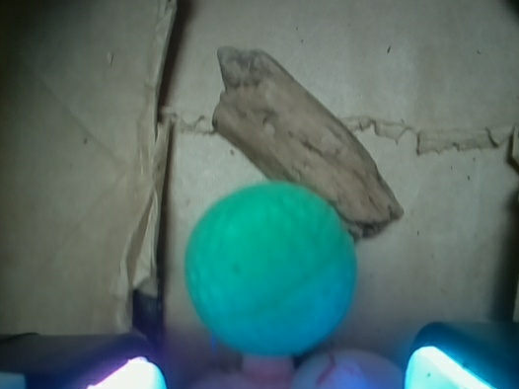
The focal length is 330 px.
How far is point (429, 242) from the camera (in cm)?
9.3
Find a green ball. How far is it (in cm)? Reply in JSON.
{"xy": [270, 256], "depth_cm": 5.9}
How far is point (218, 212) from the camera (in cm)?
6.6
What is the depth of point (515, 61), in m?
0.087
